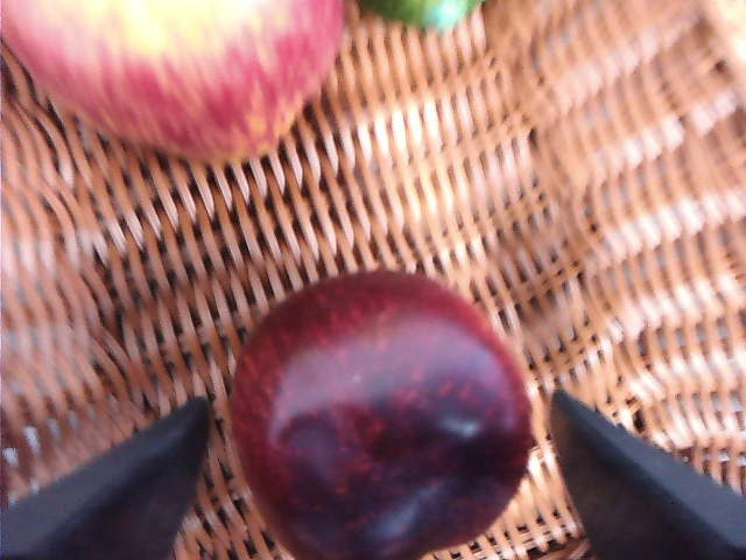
- EE-frame delta to the red-and-yellow apple at pixel column 174, row 70: Left by 4cm; up by 7cm; back by 0cm.
- the plum at pixel column 382, row 414 distance from fingertips: 3cm.
